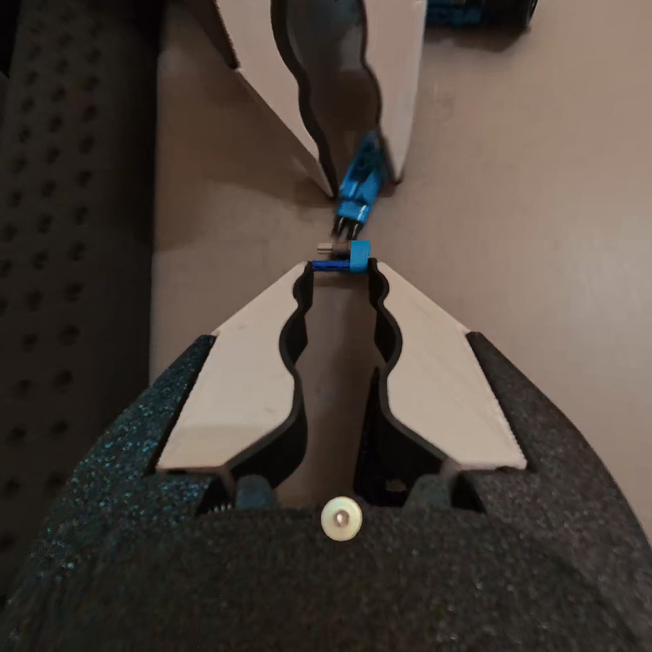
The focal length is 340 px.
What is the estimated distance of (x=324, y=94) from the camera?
0.594 ft

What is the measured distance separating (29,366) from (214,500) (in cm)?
16.4

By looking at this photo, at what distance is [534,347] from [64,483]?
205mm

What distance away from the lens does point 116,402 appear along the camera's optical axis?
0.167m

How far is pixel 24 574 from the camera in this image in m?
0.056

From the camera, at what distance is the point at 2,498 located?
166 mm

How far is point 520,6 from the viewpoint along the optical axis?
141 mm

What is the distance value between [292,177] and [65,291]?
0.127 meters

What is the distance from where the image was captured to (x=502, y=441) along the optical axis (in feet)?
0.218

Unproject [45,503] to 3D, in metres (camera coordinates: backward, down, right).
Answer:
(-0.160, 0.074, -0.118)

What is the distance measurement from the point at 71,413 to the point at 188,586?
0.150 metres

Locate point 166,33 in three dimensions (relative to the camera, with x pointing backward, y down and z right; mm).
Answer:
(-221, -197, -106)

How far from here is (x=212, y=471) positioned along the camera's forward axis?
0.066m

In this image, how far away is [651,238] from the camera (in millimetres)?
129

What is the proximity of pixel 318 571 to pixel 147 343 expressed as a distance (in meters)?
0.159

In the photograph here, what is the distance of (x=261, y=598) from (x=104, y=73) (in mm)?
269

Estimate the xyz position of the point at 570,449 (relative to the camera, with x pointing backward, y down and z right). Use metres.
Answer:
(-0.065, 0.023, 0.047)

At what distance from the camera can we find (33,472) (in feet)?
0.540
